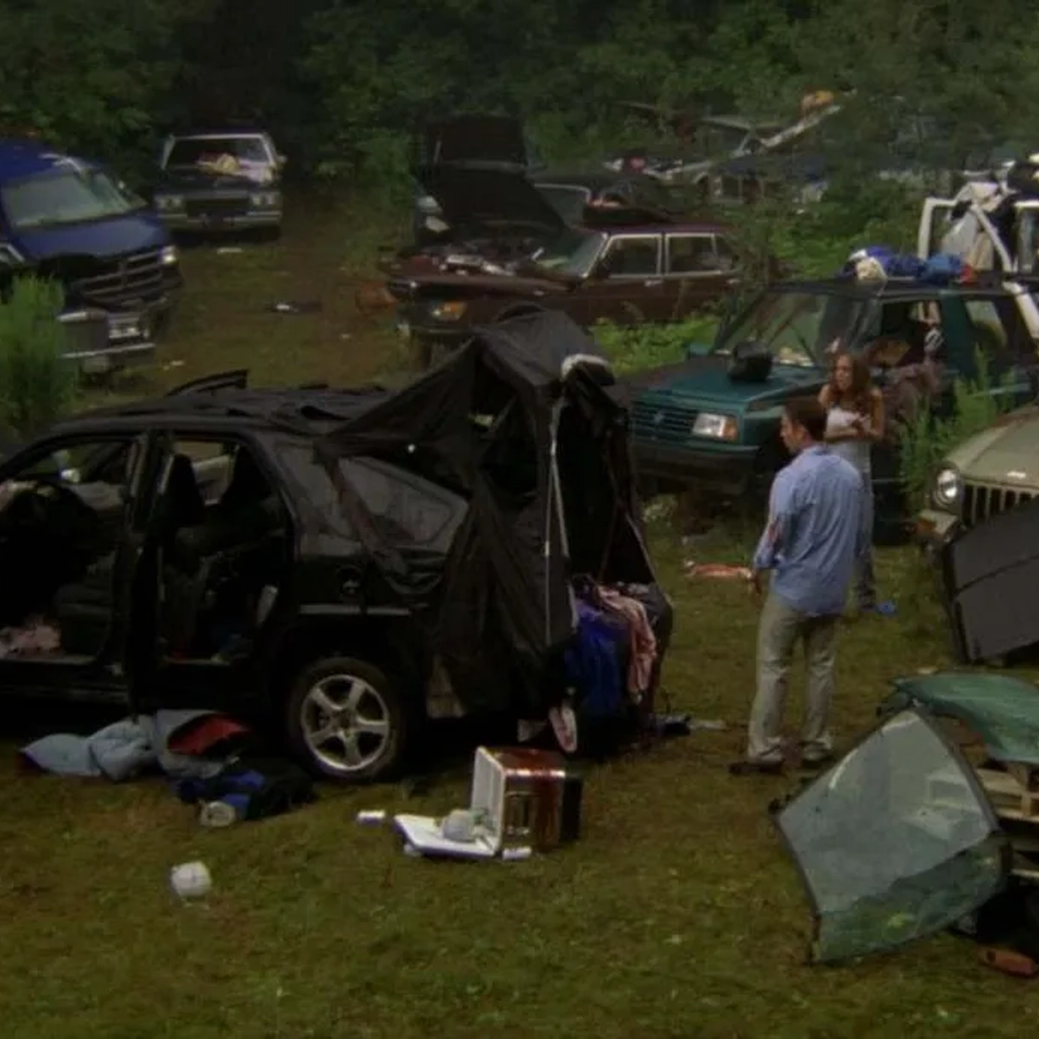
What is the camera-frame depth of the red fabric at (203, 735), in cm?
1036.7
